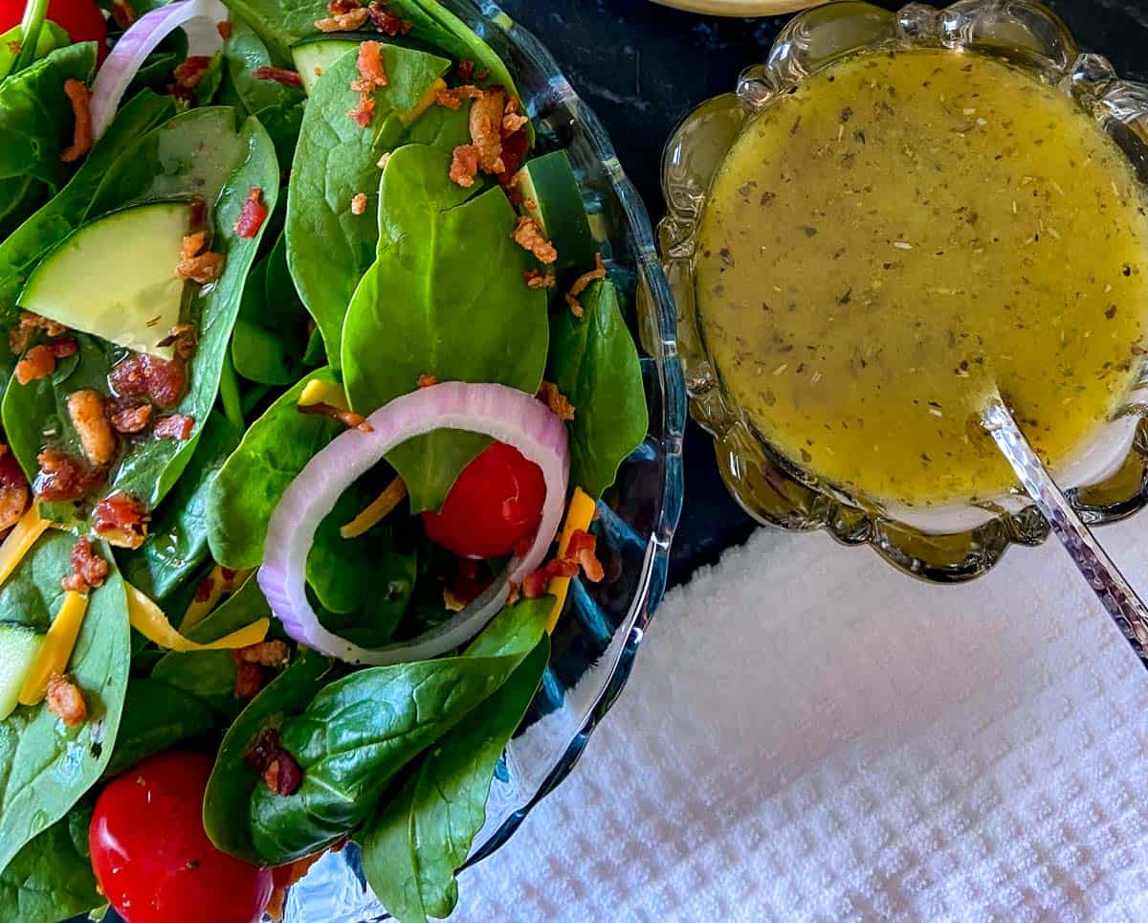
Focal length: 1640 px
How far from the camera would you say the red cherry tomato at 490,505 is? A rough figure will do. Write numbers in words. Twenty-eight centimetres
How far from the camera would you say the crumbled bacon bit at 488,130 is? A rough figure will do. Write numbers in words. Twenty-eight centimetres
How far from the camera would you say the large spinach leaf at 224,187 is? A rough figure will do. Write numbers in words. Twenty-eight centimetres
How far from the camera would you say the sliced red onion at 362,458 is? A rough figure will do. Write numbers in words. Twenty-seven centimetres
How far from the camera would you say the point at 433,266 is? A rough figure will do. Write numbers in words. Twenty-seven centimetres
